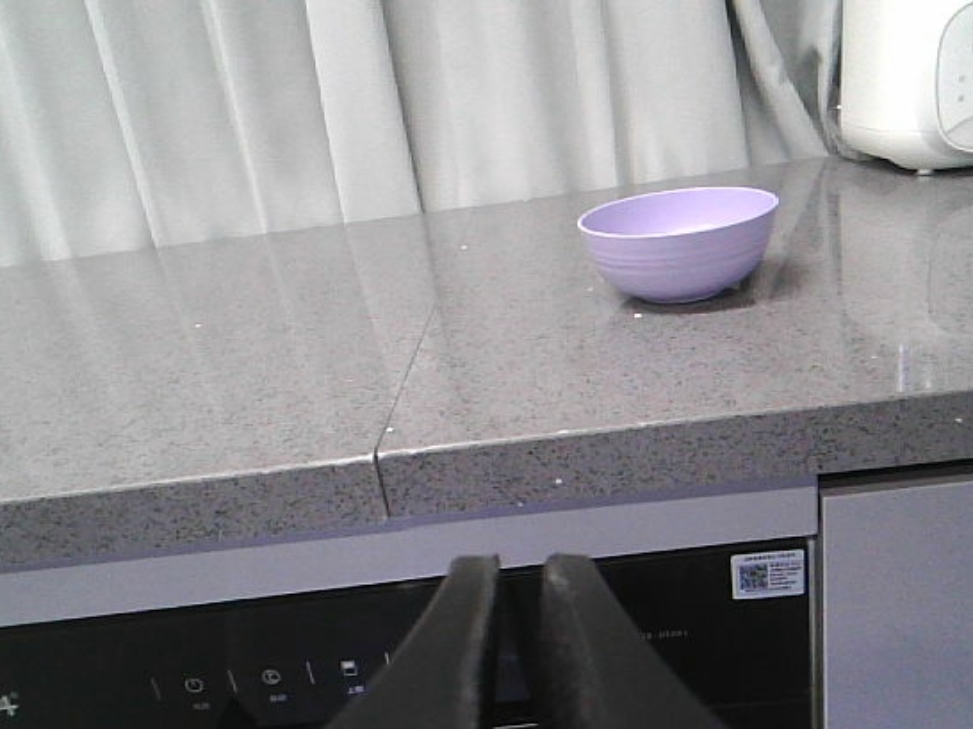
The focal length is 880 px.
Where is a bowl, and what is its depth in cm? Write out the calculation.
Pixel: (685, 245)
Edges: (587, 245), (765, 245)
Size in the image = 765 - 587 = 178 px
Actual size ≈ 11.4 cm
Depth = focal length * actual size / size in the image = 880 * 11.4 / 178 = 56.4 cm
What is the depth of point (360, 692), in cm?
8.2
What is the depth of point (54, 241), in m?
1.078
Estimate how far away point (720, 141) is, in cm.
100.0
